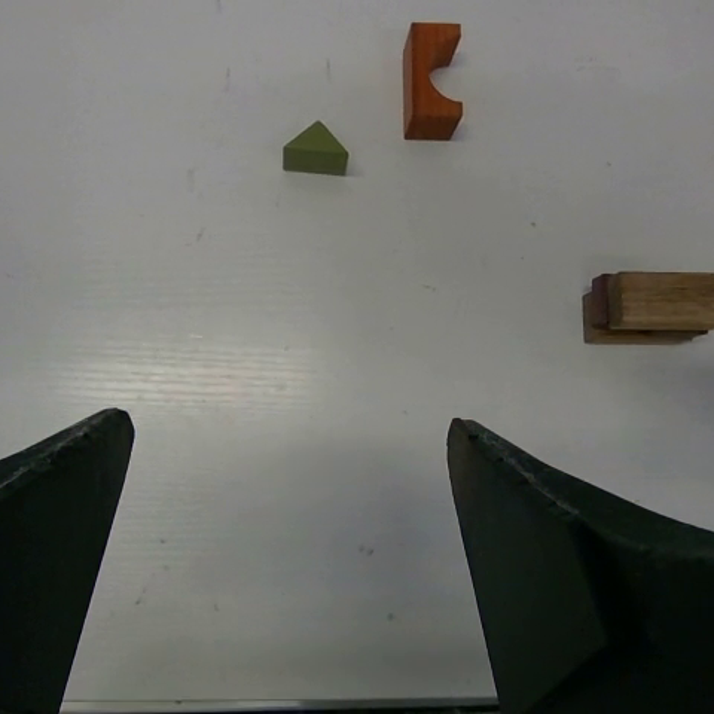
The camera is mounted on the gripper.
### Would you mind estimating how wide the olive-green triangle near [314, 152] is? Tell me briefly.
3.4 cm

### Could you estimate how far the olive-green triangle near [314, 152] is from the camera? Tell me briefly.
Depth: 33.7 cm.

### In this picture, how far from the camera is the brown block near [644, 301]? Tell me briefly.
About 31.2 cm.

